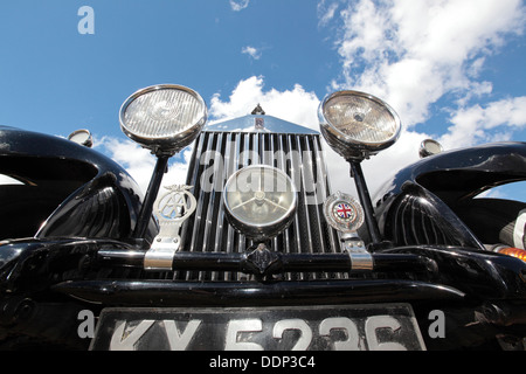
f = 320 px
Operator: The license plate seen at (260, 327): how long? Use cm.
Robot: 52.5 centimeters
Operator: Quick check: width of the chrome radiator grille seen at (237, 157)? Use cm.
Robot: 50.1 centimeters
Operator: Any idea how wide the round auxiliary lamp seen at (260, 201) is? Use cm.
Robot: 16.1 centimeters
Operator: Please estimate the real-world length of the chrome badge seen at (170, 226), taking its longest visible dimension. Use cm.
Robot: 19.5 centimeters
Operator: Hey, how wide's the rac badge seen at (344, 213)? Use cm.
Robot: 8.5 centimeters
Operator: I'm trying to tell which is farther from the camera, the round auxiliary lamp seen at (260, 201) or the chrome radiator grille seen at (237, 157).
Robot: the chrome radiator grille
